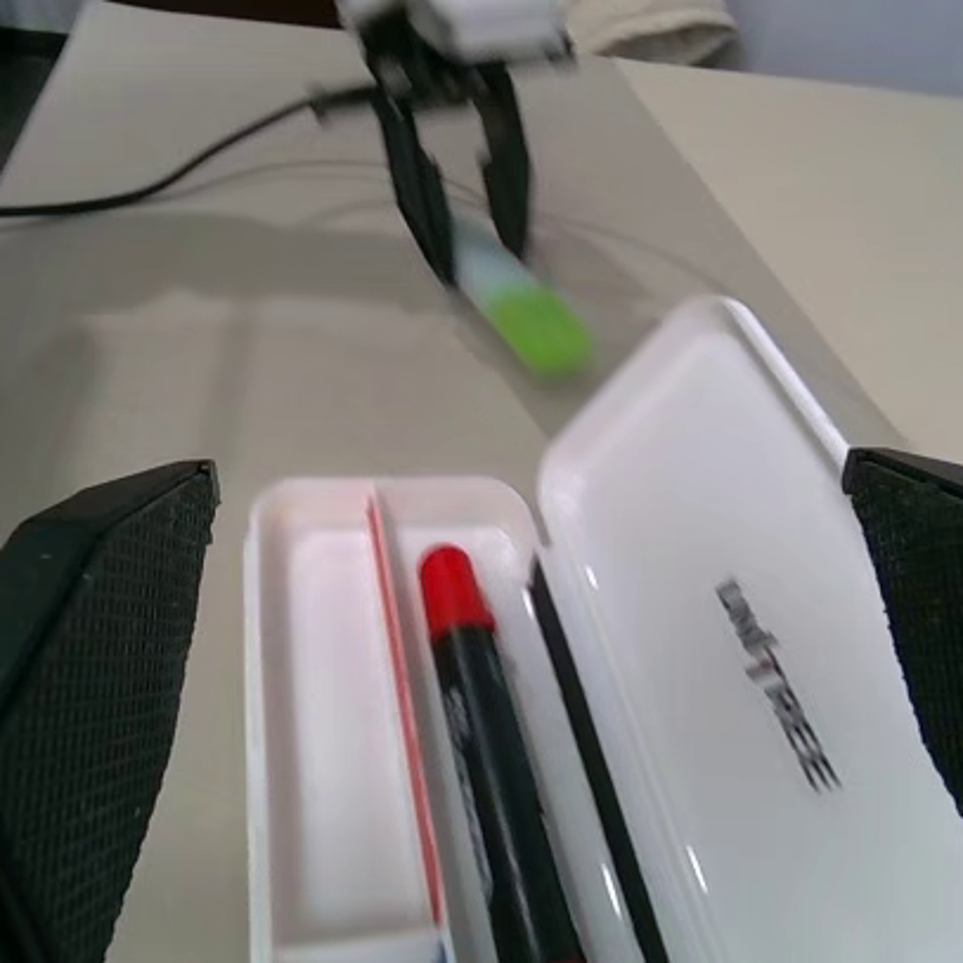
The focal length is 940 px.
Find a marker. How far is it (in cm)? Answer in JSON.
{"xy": [538, 947], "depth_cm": 19.9}
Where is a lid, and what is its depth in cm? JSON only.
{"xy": [696, 557], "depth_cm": 24.5}
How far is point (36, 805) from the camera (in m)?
0.061
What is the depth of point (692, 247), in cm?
50.5
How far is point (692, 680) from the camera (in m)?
0.234
